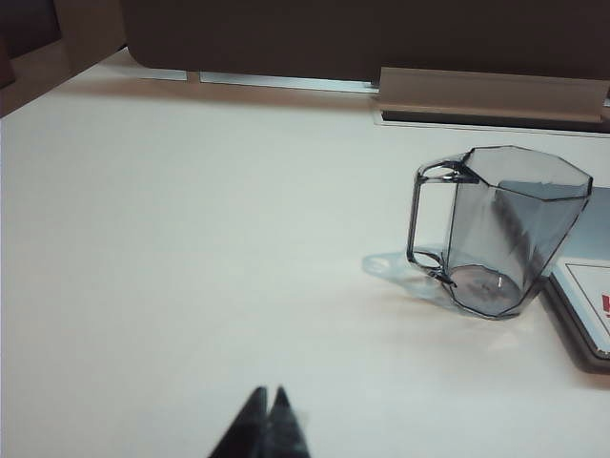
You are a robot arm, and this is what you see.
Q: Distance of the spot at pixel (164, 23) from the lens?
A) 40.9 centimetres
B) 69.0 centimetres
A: B) 69.0 centimetres
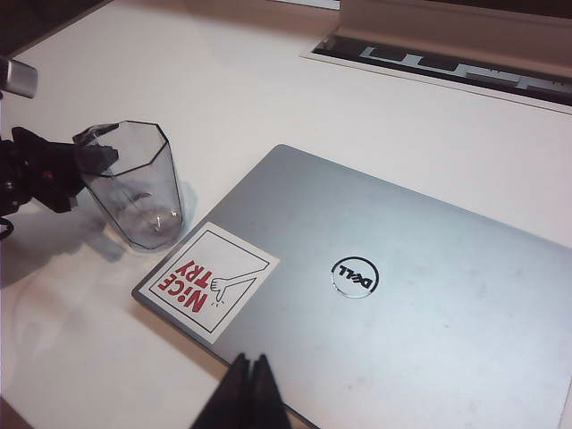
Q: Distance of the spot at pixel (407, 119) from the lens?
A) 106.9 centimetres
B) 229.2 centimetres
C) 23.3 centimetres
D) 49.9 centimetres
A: D) 49.9 centimetres
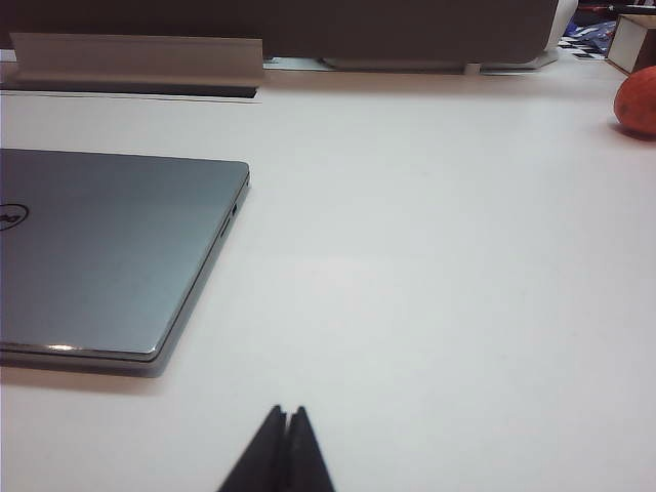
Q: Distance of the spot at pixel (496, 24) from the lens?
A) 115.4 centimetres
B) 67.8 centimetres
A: B) 67.8 centimetres
